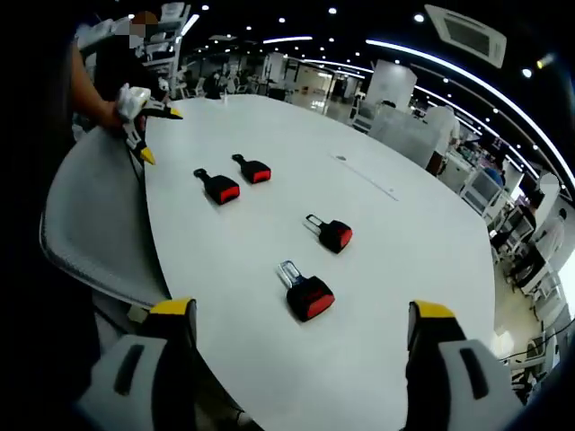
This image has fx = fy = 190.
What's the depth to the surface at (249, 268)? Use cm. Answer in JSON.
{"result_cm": 25.7}
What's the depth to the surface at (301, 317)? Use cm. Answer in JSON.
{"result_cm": 21.1}
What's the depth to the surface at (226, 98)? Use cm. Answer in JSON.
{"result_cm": 127.2}
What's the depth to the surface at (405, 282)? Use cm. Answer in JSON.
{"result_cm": 28.8}
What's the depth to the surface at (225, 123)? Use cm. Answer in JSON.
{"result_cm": 71.1}
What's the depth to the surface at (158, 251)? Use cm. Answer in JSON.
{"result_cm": 23.4}
